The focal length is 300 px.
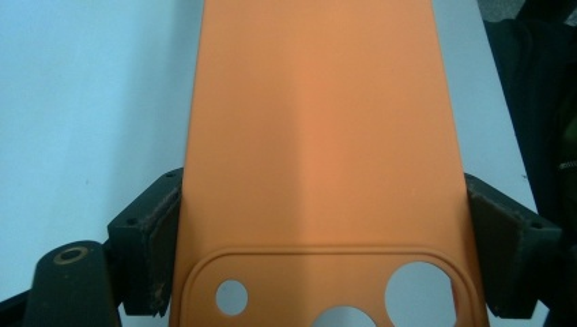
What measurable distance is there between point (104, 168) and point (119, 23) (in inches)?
4.45

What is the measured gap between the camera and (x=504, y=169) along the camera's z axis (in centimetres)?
17.1

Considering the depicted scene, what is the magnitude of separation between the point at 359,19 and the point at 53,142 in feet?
0.658

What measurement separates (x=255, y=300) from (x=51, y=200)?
0.174 metres

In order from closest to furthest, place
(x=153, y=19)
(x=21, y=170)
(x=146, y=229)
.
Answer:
(x=146, y=229) < (x=21, y=170) < (x=153, y=19)

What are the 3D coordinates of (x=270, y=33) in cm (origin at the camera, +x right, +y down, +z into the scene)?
(-0.6, -4.1, 9.3)

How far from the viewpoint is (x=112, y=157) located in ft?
0.602

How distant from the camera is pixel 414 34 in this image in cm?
9.1

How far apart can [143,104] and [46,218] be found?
0.290 ft

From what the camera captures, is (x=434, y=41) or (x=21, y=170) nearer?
(x=434, y=41)

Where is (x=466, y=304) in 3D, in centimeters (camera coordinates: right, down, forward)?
(4.0, 3.2, 6.6)

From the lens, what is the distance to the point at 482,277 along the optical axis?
67mm

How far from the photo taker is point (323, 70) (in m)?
0.088

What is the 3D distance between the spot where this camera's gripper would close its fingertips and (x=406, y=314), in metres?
0.093

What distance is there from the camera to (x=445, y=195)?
76mm

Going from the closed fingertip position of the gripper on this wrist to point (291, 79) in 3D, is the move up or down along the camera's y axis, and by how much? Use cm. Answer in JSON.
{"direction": "up", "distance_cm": 3.2}

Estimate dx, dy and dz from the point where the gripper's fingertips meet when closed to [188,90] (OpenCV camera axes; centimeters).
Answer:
(-7.6, -5.6, 8.3)

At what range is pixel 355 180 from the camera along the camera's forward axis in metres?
0.077

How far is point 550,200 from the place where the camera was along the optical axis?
0.218 meters

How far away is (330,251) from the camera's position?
0.071m

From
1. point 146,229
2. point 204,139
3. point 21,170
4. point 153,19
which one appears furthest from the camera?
point 153,19

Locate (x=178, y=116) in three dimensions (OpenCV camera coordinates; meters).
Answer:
(-0.071, -0.031, 0.191)

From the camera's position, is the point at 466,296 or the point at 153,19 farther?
the point at 153,19

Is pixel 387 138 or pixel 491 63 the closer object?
pixel 387 138

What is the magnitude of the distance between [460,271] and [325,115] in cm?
5.1

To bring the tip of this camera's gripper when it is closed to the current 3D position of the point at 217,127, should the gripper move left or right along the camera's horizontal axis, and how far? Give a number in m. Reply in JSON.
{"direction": "left", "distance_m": 0.030}

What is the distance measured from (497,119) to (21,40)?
1.094ft
